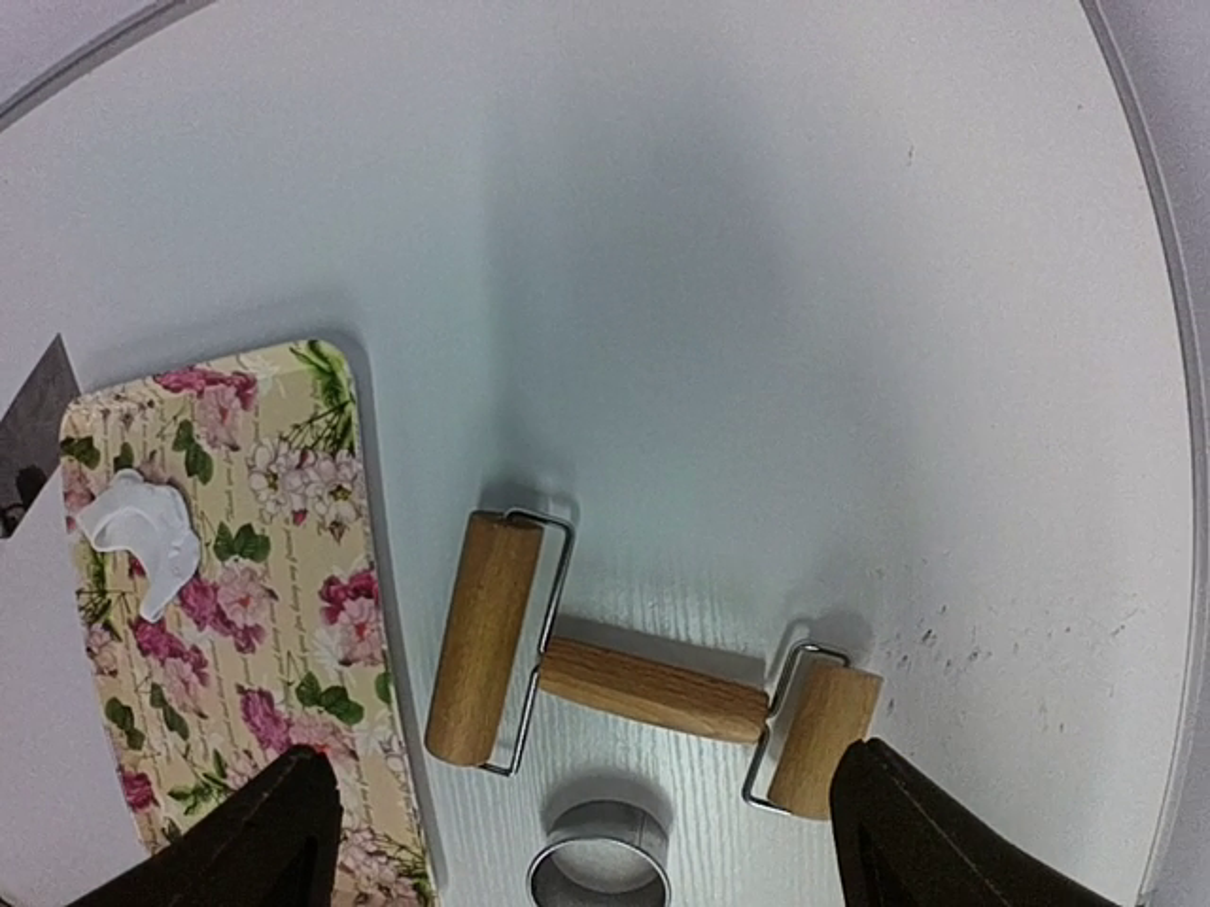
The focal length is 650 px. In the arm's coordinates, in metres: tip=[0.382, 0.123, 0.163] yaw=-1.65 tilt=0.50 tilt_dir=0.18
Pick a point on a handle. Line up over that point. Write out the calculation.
Handle: at (645, 690)
Where the gripper would land: (654, 587)
Error right in the picture ~ -0.002 m
Error up in the picture ~ -0.035 m
Picture right, in the arm's axes = (cos(yaw), sin(yaw)) = (cos(-1.65), sin(-1.65)) = (-0.079, -0.997)
Picture up, in the arm's axes = (-sin(yaw), cos(yaw)) = (0.997, -0.079)
Move = error right * picture right + error up * picture up = -0.002 * (-0.079, -0.997) + (-0.035) * (0.997, -0.079) = (-0.035, 0.005) m
Target = tip + move = (0.382, 0.123) + (-0.035, 0.005) = (0.347, 0.128) m
Distance to move = sqrt((-0.035)**2 + 0.005**2) = 0.035 m
Lined up to begin with (within 0.02 m)? 0.035 >= 0.02, so no
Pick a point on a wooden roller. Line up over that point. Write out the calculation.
Wooden roller: at (501, 548)
Where the gripper would land: (654, 587)
Error right in the picture ~ -0.056 m
Error up in the picture ~ 0.019 m
Picture right, in the arm's axes = (cos(yaw), sin(yaw)) = (cos(-1.65), sin(-1.65)) = (-0.079, -0.997)
Picture up, in the arm's axes = (-sin(yaw), cos(yaw)) = (0.997, -0.079)
Move = error right * picture right + error up * picture up = -0.056 * (-0.079, -0.997) + 0.019 * (0.997, -0.079) = (0.023, 0.054) m
Target = tip + move = (0.382, 0.123) + (0.023, 0.054) = (0.405, 0.177) m
Distance to move = sqrt(0.023**2 + 0.054**2) = 0.059 m
Lined up to begin with (within 0.02 m)? 0.059 >= 0.02, so no
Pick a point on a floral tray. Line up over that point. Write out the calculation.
Floral tray: at (267, 660)
Where the gripper would land: (654, 587)
Error right in the picture ~ -0.187 m
Error up in the picture ~ -0.045 m
Picture right, in the arm's axes = (cos(yaw), sin(yaw)) = (cos(-1.65), sin(-1.65)) = (-0.079, -0.997)
Picture up, in the arm's axes = (-sin(yaw), cos(yaw)) = (0.997, -0.079)
Move = error right * picture right + error up * picture up = -0.187 * (-0.079, -0.997) + (-0.045) * (0.997, -0.079) = (-0.030, 0.190) m
Target = tip + move = (0.382, 0.123) + (-0.030, 0.190) = (0.352, 0.313) m
Distance to move = sqrt((-0.030)**2 + 0.190**2) = 0.192 m
Lined up to begin with (within 0.02 m)? 0.192 >= 0.02, so no
